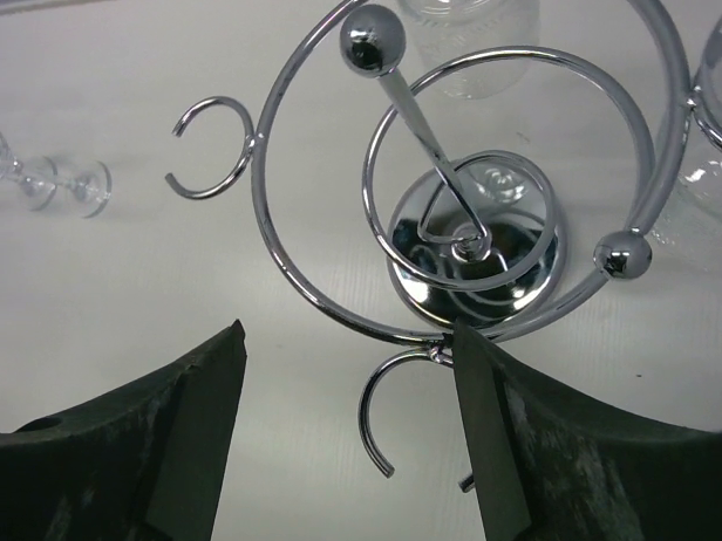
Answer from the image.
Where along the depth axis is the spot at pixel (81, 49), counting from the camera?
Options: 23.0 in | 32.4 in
23.0 in
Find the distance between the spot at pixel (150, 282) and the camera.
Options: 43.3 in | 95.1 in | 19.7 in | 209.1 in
19.7 in
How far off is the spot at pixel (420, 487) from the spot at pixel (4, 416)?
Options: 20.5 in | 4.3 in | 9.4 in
20.5 in
